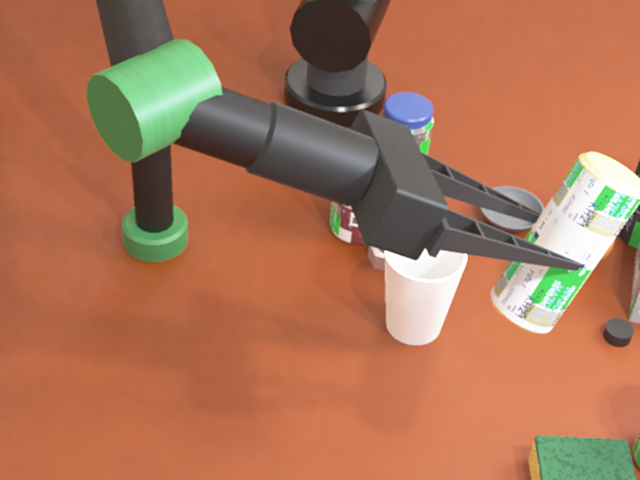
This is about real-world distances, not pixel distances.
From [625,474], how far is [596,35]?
2.824ft

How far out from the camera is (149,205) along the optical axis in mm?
1245

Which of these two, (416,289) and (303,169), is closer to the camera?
(303,169)

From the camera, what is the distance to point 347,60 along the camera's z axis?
1.43 meters

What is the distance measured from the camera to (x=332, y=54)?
1.43 metres

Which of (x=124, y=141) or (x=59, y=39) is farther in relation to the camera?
(x=59, y=39)

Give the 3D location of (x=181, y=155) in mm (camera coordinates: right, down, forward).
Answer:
(-181, -110, 1437)

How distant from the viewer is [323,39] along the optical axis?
1417 millimetres

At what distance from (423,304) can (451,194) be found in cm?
37.8

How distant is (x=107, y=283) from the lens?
1260 millimetres

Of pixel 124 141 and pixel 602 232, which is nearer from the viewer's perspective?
pixel 124 141

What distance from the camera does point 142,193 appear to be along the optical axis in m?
1.24

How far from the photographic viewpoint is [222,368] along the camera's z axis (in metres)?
1.18

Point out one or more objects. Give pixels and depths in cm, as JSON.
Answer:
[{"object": "cap", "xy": [618, 332], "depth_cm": 123.0}]

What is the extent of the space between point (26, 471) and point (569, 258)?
585mm

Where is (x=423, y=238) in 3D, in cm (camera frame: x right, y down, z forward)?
(6.7, -0.1, 71.1)

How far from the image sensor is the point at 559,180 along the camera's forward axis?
1.45m

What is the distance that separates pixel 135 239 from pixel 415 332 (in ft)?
1.11
